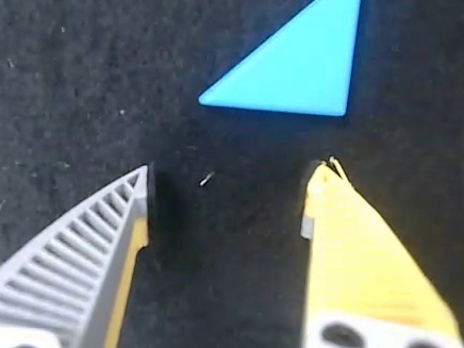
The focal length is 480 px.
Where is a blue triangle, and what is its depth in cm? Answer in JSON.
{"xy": [301, 63], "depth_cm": 13.2}
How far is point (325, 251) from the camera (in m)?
0.098
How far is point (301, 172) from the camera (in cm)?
13.7
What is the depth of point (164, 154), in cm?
13.7
